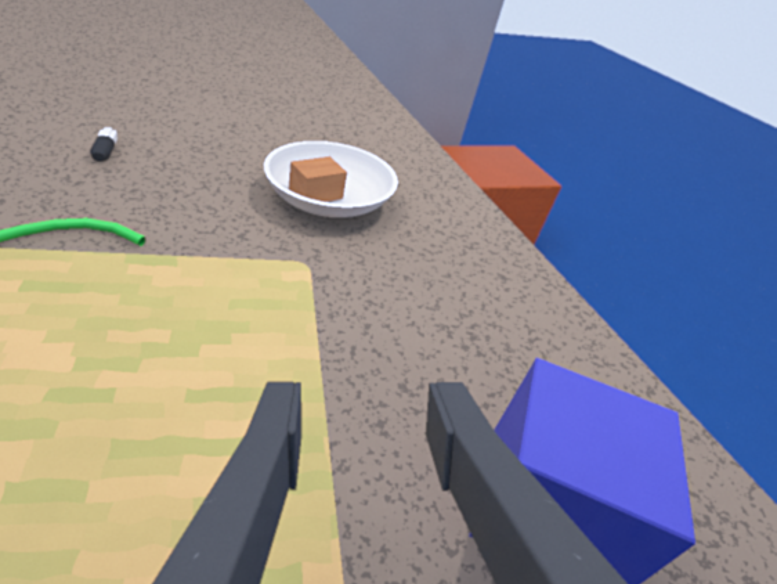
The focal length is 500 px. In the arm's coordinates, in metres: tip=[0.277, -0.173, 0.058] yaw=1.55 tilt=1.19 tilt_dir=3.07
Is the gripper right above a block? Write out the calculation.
Block: pixel (317, 179)
Where the gripper would land if it went straight down: (334, 512)
Offset right in the picture ~ -0.016 m
Offset up in the picture ~ 0.230 m
Picture right, in the arm's axes = (cos(yaw), sin(yaw)) = (cos(1.55), sin(1.55)) = (0.021, 1.000)
Picture up, in the arm's axes = (-sin(yaw), cos(yaw)) = (-1.000, 0.021)
Move = offset right * picture right + offset up * picture up = -0.016 * (0.021, 1.000) + 0.230 * (-1.000, 0.021) = (-0.230, -0.011) m
Goal = tip + move = (0.277, -0.173) + (-0.230, -0.011) = (0.047, -0.184) m
Distance to move = sqrt((-0.230)**2 + (-0.011)**2) = 0.230 m
Lined up (within 0.02 m)? 0.230 >= 0.02, so no
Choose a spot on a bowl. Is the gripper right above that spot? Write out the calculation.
Bowl: pixel (360, 183)
Where the gripper would land if it went straight down: (334, 512)
Offset right in the picture ~ 0.020 m
Offset up in the picture ~ 0.270 m
Picture right, in the arm's axes = (cos(yaw), sin(yaw)) = (cos(1.55), sin(1.55)) = (0.021, 1.000)
Picture up, in the arm's axes = (-sin(yaw), cos(yaw)) = (-1.000, 0.021)
Move = offset right * picture right + offset up * picture up = 0.020 * (0.021, 1.000) + 0.270 * (-1.000, 0.021) = (-0.270, 0.026) m
Goal = tip + move = (0.277, -0.173) + (-0.270, 0.026) = (0.007, -0.147) m
Distance to move = sqrt((-0.270)**2 + 0.026**2) = 0.271 m
Lined up (within 0.02 m)? 0.271 >= 0.02, so no
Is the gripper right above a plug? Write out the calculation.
Plug: pixel (104, 146)
Where the gripper would land if it went straight down: (334, 512)
Offset right in the picture ~ -0.182 m
Offset up in the picture ~ 0.268 m
Picture right, in the arm's axes = (cos(yaw), sin(yaw)) = (cos(1.55), sin(1.55)) = (0.021, 1.000)
Picture up, in the arm's axes = (-sin(yaw), cos(yaw)) = (-1.000, 0.021)
Move = offset right * picture right + offset up * picture up = -0.182 * (0.021, 1.000) + 0.268 * (-1.000, 0.021) = (-0.272, -0.176) m
Goal = tip + move = (0.277, -0.173) + (-0.272, -0.176) = (0.005, -0.349) m
Distance to move = sqrt((-0.272)**2 + (-0.176)**2) = 0.324 m
Lined up (within 0.02 m)? 0.324 >= 0.02, so no
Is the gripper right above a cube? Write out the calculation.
Cube: pixel (604, 465)
Where the gripper would land if it went straight down: (334, 512)
Offset right in the picture ~ 0.087 m
Offset up in the picture ~ -0.005 m, ignoring height (the point only appears above the landing spot because of the viewpoint)
Picture right, in the arm's axes = (cos(yaw), sin(yaw)) = (cos(1.55), sin(1.55)) = (0.021, 1.000)
Picture up, in the arm's axes = (-sin(yaw), cos(yaw)) = (-1.000, 0.021)
Move = offset right * picture right + offset up * picture up = 0.087 * (0.021, 1.000) + (-0.005) * (-1.000, 0.021) = (0.007, 0.087) m
Goal = tip + move = (0.277, -0.173) + (0.007, 0.087) = (0.284, -0.086) m
Distance to move = sqrt(0.007**2 + 0.087**2) = 0.087 m
Lined up (within 0.02 m)? 0.087 >= 0.02, so no
